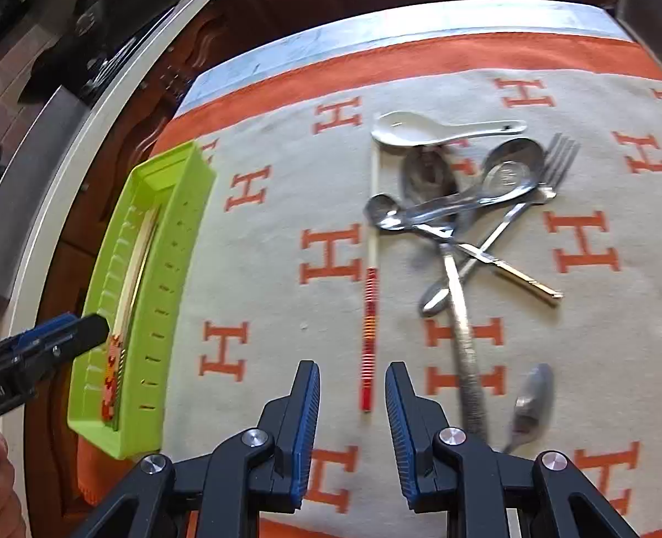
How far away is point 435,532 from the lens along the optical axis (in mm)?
141

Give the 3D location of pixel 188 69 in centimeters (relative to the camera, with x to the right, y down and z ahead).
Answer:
(-32.6, -45.6, 62.3)

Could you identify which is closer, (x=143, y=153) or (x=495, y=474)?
(x=495, y=474)

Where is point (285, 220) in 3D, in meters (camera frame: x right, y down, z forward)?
(-0.037, -0.040, 0.270)

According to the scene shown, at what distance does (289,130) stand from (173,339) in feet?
0.741

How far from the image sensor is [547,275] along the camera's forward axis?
17.5 cm

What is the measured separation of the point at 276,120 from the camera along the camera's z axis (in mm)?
334

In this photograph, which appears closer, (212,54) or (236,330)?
(236,330)

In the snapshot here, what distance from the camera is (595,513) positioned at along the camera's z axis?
4.1 centimetres

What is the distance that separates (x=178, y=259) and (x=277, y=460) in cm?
25.6

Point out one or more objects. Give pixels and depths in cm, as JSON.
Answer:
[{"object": "lime green utensil tray", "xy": [169, 243], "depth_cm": 27.3}, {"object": "small spoon", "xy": [531, 403], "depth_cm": 15.1}, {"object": "fork", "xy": [545, 192], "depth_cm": 19.2}, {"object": "white ceramic spoon", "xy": [423, 131], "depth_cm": 24.4}]

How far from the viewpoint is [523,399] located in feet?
0.506

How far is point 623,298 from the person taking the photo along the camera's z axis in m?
0.148

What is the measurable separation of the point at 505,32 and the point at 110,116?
0.582m

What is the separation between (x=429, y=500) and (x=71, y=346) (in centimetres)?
18.0

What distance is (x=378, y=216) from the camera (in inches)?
9.01

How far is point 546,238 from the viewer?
0.183 meters
